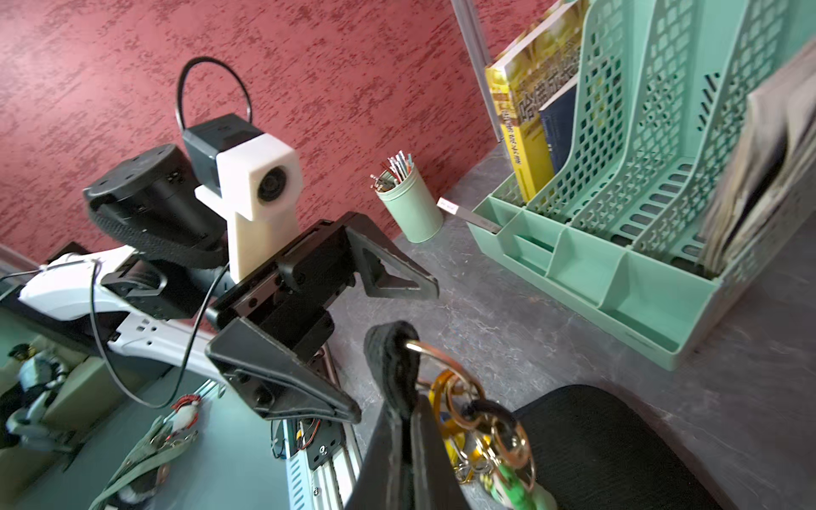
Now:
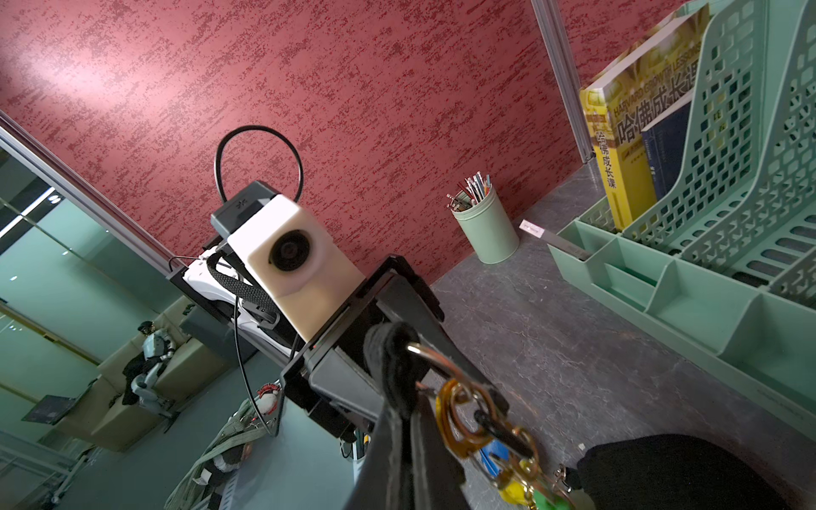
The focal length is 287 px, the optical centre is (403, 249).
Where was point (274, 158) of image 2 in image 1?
[161, 137]
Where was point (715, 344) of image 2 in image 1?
[596, 298]
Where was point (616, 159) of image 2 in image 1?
[520, 137]
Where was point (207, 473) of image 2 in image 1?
[112, 508]
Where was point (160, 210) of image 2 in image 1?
[0, 203]
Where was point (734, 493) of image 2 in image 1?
[607, 420]
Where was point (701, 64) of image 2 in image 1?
[584, 49]
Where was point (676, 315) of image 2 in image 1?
[569, 277]
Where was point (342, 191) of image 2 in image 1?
hidden
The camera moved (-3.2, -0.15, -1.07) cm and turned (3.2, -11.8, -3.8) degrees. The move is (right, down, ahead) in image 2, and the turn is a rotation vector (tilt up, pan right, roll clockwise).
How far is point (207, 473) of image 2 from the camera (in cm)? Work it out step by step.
Match in image 1: (112, 508)
Lens distortion: small, but non-square pixels can throw off triangulation
Estimated depth ≈ 66.0 cm
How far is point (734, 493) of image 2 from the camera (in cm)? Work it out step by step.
Match in image 1: (607, 420)
Lens distortion: small, but non-square pixels can throw off triangulation
Estimated depth ≈ 24.7 cm
